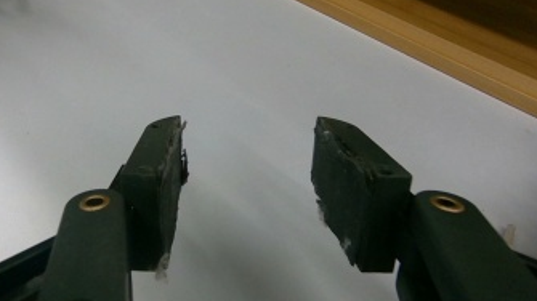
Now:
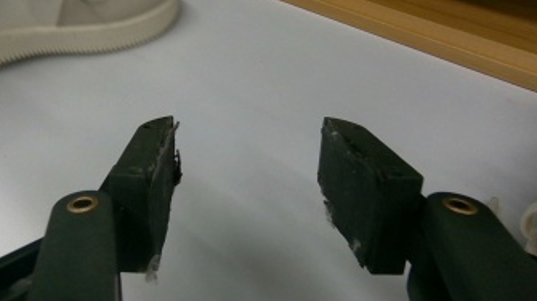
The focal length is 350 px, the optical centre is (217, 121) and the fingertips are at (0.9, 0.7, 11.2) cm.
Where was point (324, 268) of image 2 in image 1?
[319, 270]
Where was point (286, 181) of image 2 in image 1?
[282, 184]
